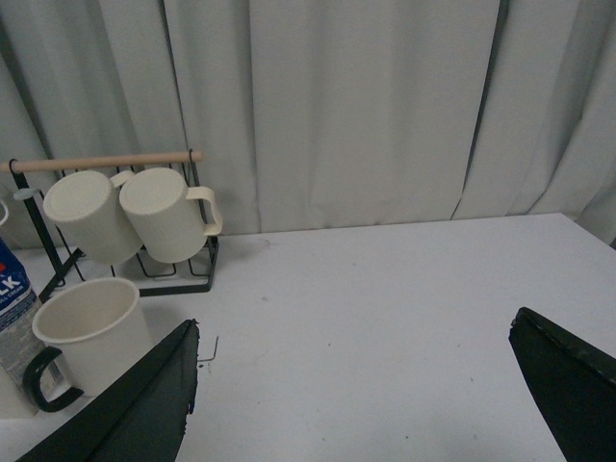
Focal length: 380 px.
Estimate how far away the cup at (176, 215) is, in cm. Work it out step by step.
True size ≈ 11.5 cm
Edges: (150, 170), (197, 251)
Size in the image = √((197 − 150)² + (251 − 170)²) = 94 px
Distance = focal length × true size ÷ size in the image = 380 × 11.5 ÷ 94 = 46.5 cm
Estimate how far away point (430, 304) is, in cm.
49.2
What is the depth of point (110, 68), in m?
0.48
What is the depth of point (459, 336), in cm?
44.3
